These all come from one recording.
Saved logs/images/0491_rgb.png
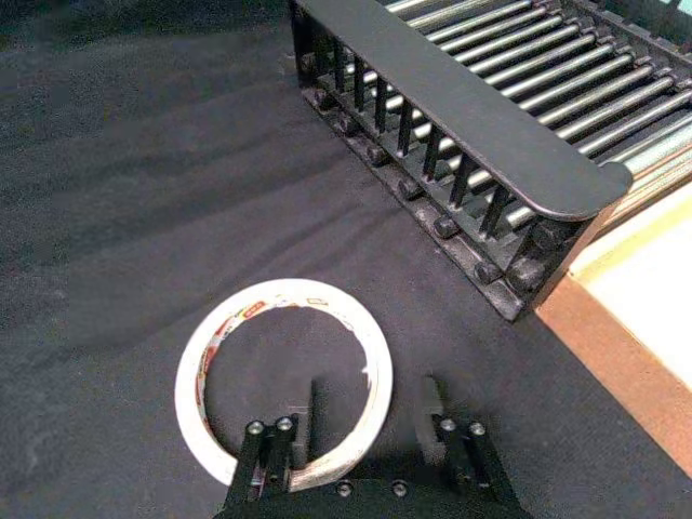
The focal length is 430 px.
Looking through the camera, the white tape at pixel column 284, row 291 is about 20.4 centimetres away.
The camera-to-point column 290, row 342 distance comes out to 19.7 centimetres.
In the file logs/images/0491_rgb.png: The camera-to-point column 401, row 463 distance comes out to 16.9 centimetres.
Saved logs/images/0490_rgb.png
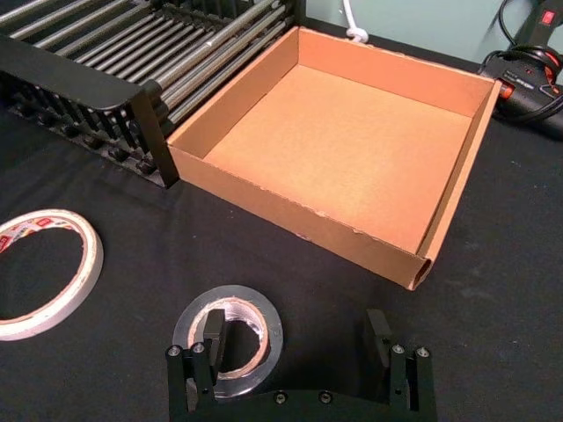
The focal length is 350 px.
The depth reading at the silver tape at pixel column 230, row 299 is 20.8 centimetres.
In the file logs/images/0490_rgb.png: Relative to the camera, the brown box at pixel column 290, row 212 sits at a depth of 23.4 centimetres.
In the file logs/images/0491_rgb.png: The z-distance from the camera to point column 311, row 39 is 26.2 centimetres.
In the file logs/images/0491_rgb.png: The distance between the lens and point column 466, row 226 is 20.6 centimetres.
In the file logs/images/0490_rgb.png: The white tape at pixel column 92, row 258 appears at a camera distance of 23.0 centimetres.
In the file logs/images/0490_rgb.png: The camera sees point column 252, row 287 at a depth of 22.7 centimetres.
